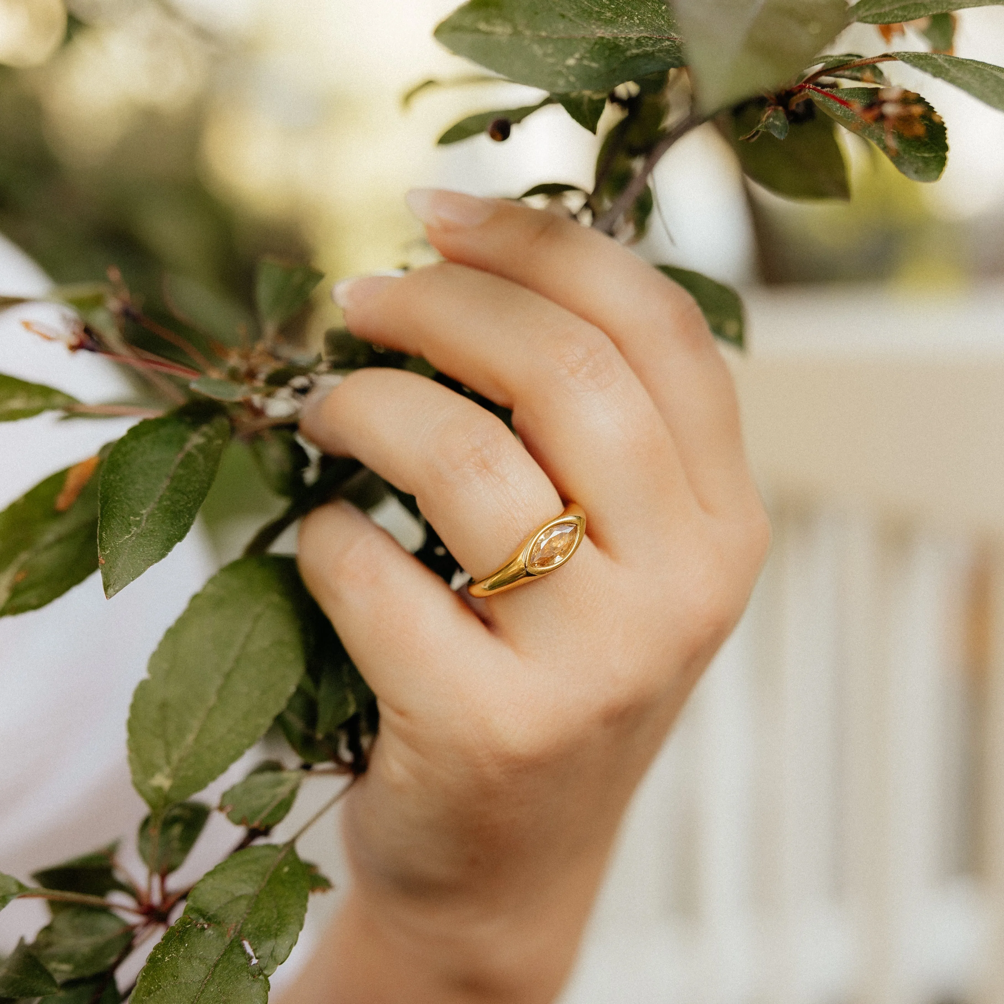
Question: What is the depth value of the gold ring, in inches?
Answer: ~8.2 inches

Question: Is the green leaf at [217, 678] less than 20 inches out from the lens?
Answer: Yes

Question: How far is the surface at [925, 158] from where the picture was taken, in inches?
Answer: ~7.2 inches

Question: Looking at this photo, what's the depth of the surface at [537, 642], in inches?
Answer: ~8.6 inches

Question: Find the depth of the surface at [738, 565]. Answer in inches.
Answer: ~9.2 inches

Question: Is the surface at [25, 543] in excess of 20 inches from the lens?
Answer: No

